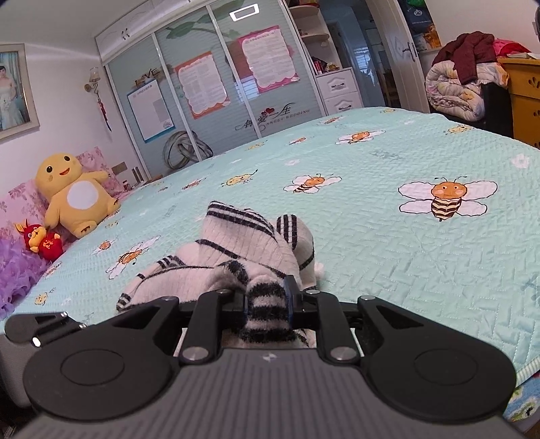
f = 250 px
[request] Give the 3D distance separating point x=437, y=200 and the sweater @ x=236, y=250. Give it in inches. No need to be exact. Digits only.
[reply] 13
[request] Guess how far the yellow plush toy @ x=76, y=194 is from the lens. Give it in inches. No need to be exact. Digits only.
[reply] 46
[request] Camera-wise, point x=437, y=200 or the sweater @ x=236, y=250, which is closer?
[reply] sweater @ x=236, y=250
[request] Q: distance between the bedspread @ x=388, y=236 and point x=428, y=259? Give it in inches. No need to be exact. Digits only.
[reply] 3
